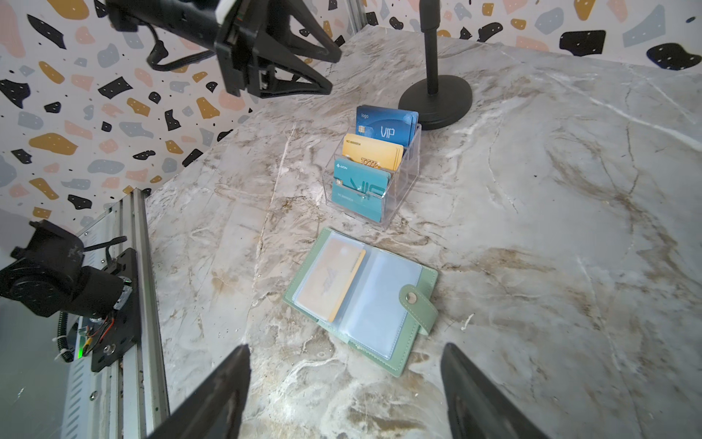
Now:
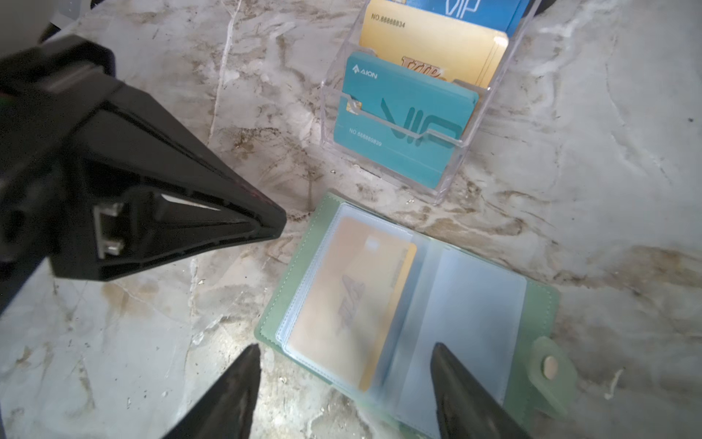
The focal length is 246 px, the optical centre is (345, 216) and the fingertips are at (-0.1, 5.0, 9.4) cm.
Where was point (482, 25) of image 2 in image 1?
[393, 142]
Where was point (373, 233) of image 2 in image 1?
[345, 245]
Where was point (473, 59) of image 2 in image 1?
[390, 157]
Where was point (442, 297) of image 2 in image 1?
[375, 276]
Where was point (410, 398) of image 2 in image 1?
[354, 327]
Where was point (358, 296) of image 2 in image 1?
[333, 277]
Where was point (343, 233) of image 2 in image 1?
[330, 247]
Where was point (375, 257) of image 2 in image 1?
[344, 257]
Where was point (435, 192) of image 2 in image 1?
[380, 224]
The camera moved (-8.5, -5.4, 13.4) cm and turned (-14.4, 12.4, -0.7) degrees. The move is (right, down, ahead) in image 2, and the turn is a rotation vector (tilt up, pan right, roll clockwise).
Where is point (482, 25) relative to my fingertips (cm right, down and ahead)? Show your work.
Match in image 1: (393, 142)
Lens distortion: small
With the camera's turn undone = (393, 142) rotated by (14.4, -12.4, 0.7) degrees = (343, 70)
Disparity in x = 343 - 482 = -139 px
Pixels from centre = 343 - 345 = -2 px
Depth = (focal length * move right - pixels from centre * move ahead) / disparity = (246 * (-8.5) - (-2) * 13.4) / (-139) = (-2091 - (-26.8)) / (-139) = -2064.2 / (-139) = 14.9 cm
Right of the camera ~ 8.3 cm
Down from the camera ~ -10.9 cm
From the fingertips = (right, down, depth) - fingertips = (8.3, -10.9, 14.9) - (-0.1, 5.0, 9.4) = (8.4, -15.9, 5.5) cm
Between the fingers? no
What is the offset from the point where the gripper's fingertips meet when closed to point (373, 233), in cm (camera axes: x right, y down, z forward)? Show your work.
Match in image 1: (345, 245)
Lens distortion: small
With the camera's turn undone = (345, 245) rotated by (14.4, -12.4, 0.7) degrees = (291, 182)
Disparity in x = 291 - 373 = -82 px
Pixels from centre = 291 - 345 = -54 px
Depth = (focal length * move right - pixels from centre * move ahead) / disparity = (246 * (-8.5) - (-54) * 13.4) / (-82) = (-2091 - (-723.6)) / (-82) = -1367.4 / (-82) = 16.7 cm
Right of the camera = (x - centre x) * depth / focal length = (373 - 345) * 16.7 / 246 = 1.9 cm
Down from the camera = (y - centre y) * depth / focal length = (233 - 216) * 16.7 / 246 = 1.2 cm
From the fingertips = (right, down, depth) - fingertips = (1.9, 1.2, 16.7) - (-0.1, 5.0, 9.4) = (2.0, -3.8, 7.3) cm
Between the fingers? no
